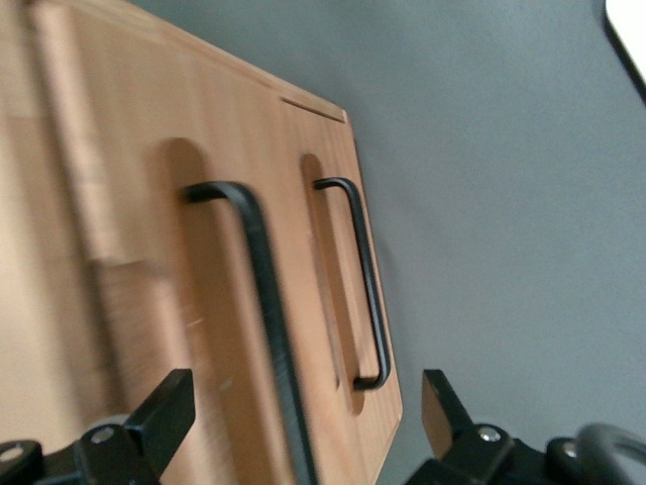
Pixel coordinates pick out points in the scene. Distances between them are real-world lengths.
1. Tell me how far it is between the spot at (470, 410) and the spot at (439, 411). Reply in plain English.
347 millimetres
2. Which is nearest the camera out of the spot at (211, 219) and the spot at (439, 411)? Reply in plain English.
Should be the spot at (439, 411).
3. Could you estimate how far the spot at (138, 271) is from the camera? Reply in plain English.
The spot at (138, 271) sits about 138 millimetres away.
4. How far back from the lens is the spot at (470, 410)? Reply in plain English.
Its depth is about 411 millimetres.
